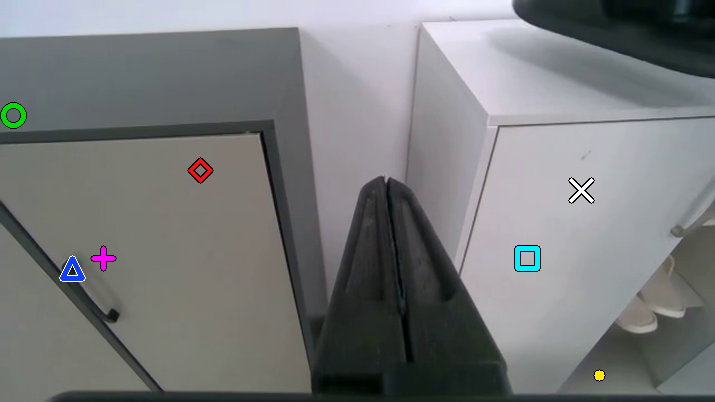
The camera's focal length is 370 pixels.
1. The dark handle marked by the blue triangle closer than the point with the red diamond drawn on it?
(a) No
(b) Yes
a
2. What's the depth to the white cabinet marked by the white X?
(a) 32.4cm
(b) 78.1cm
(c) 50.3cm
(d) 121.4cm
a
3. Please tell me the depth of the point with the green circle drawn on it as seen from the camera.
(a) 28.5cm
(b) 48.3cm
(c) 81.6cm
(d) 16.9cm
a
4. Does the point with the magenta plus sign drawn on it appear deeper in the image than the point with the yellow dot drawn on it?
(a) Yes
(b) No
b
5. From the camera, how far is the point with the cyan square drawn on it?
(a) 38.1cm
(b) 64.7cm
a
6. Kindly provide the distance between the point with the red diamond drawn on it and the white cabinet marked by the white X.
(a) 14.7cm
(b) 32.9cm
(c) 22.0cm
b
